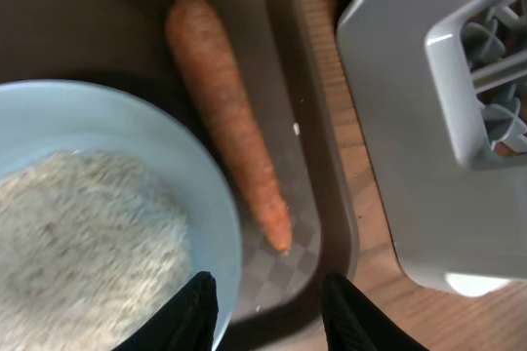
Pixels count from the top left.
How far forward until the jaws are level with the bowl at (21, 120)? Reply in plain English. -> The remaining forward travel before the fingers are even with the bowl at (21, 120) is 1.7 inches.
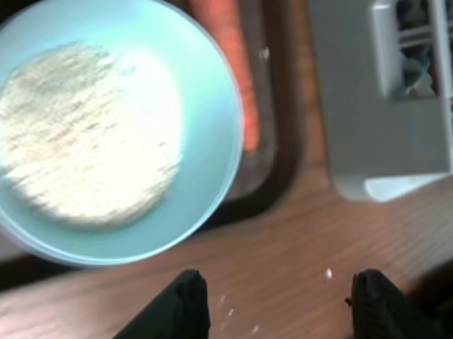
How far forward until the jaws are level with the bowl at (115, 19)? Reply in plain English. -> The remaining forward travel before the fingers are even with the bowl at (115, 19) is 5.6 inches.
